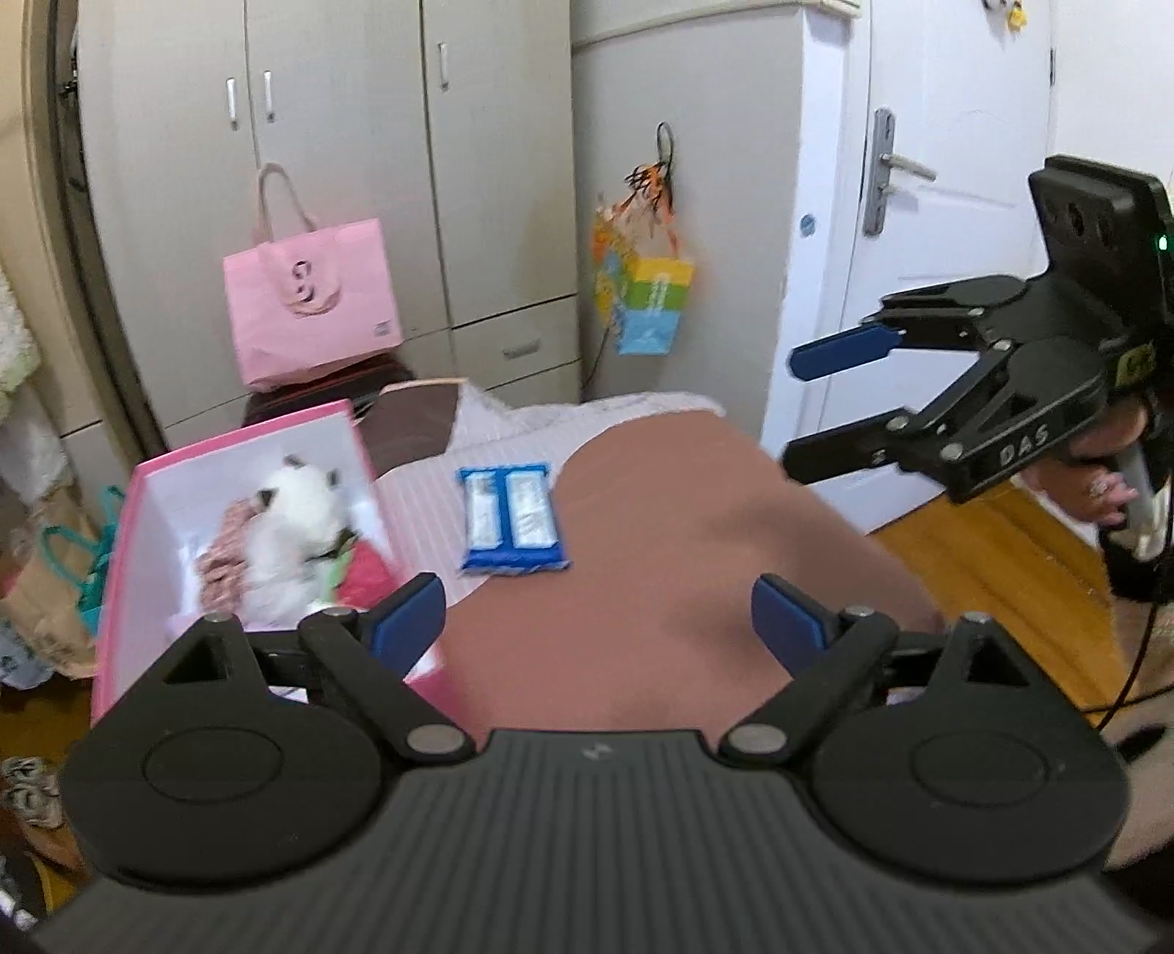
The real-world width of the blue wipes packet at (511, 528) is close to 7 centimeters.
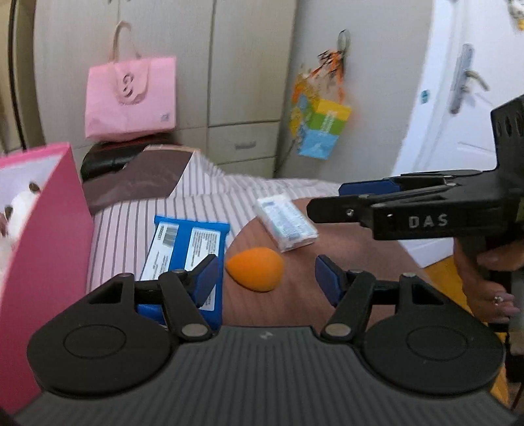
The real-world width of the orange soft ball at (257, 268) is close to 5 centimeters.
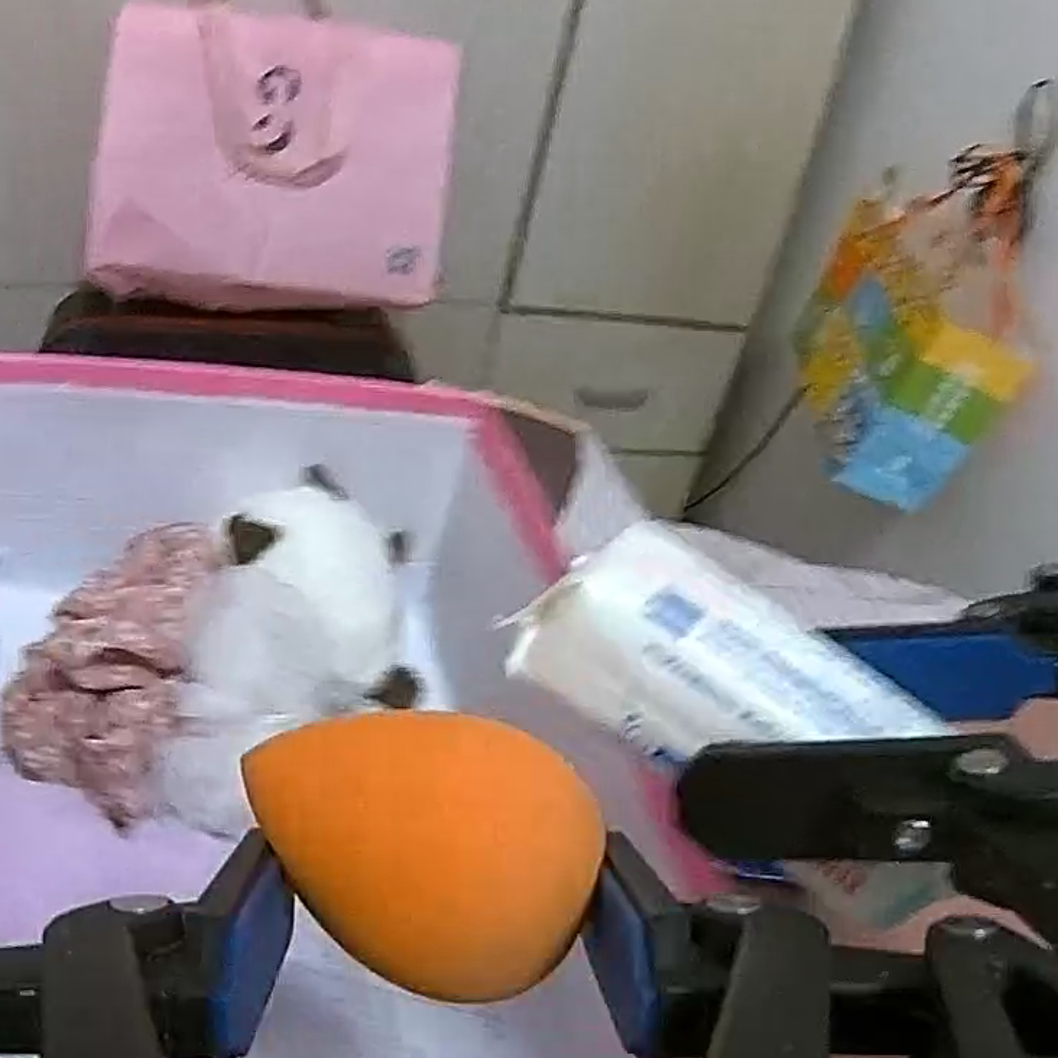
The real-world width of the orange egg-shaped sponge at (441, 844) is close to 4 centimeters.
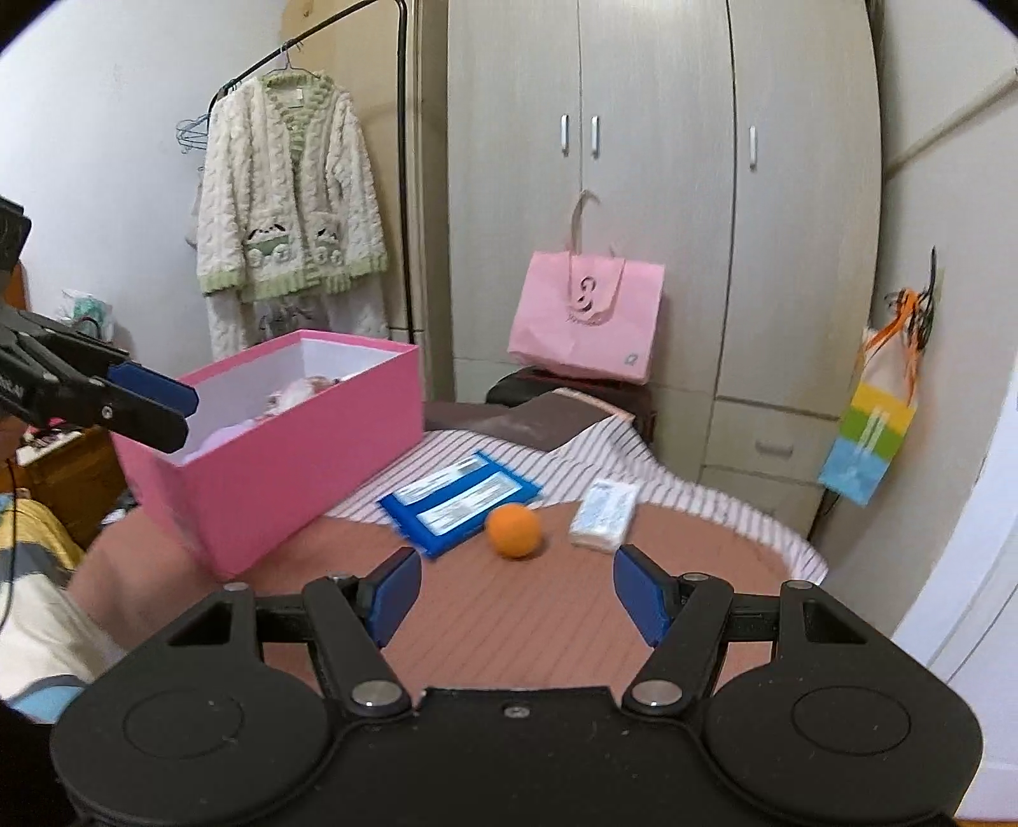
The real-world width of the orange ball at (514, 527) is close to 4 centimeters.
